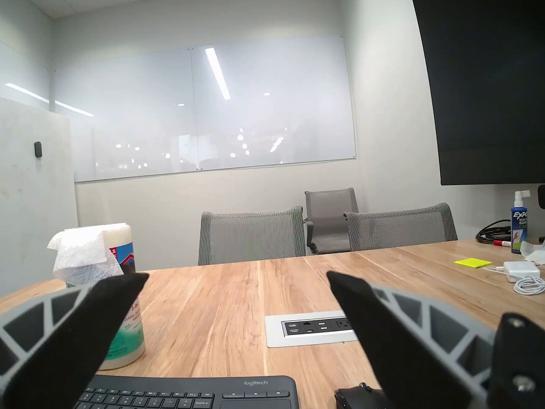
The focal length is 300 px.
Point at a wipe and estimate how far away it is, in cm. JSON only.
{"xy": [83, 261], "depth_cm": 38.6}
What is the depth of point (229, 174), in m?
2.806
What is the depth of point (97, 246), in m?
0.396
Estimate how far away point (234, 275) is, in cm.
89.2
